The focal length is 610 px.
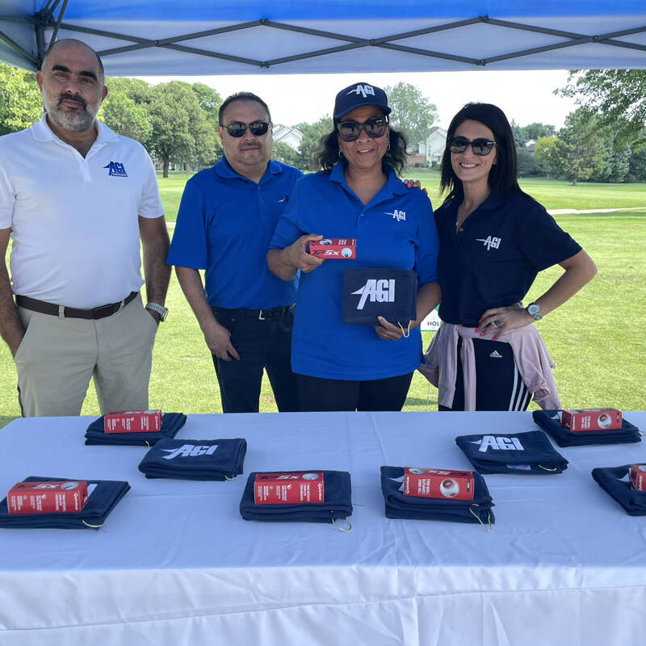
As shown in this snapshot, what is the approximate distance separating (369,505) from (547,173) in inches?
2028

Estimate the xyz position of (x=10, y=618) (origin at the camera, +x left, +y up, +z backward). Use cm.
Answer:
(60, -56, -117)

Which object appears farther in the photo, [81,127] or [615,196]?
[615,196]

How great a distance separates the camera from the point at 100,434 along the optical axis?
1.76 metres

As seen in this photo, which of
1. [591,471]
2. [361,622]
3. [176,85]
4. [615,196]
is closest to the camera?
[361,622]

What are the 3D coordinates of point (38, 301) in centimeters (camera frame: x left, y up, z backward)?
(118, 9, -254)

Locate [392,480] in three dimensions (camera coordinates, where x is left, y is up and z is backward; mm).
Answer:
(-162, -370, -1432)

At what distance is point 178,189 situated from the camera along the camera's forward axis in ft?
119

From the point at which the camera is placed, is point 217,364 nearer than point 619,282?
Yes

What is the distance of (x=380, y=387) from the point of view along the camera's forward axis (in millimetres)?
2273

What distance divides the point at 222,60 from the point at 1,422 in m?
2.86

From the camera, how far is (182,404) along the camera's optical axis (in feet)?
15.5

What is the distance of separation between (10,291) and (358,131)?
157 cm

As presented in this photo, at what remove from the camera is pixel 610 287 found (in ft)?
33.7

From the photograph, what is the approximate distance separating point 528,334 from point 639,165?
46.3 meters

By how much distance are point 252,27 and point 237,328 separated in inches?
76.8

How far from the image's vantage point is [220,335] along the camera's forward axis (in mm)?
2748

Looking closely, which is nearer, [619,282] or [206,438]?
[206,438]

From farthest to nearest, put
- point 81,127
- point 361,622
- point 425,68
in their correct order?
point 425,68
point 81,127
point 361,622

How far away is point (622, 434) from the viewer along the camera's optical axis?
5.71ft

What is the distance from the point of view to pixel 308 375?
227cm

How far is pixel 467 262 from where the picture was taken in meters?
2.36

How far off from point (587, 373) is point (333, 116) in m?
4.23
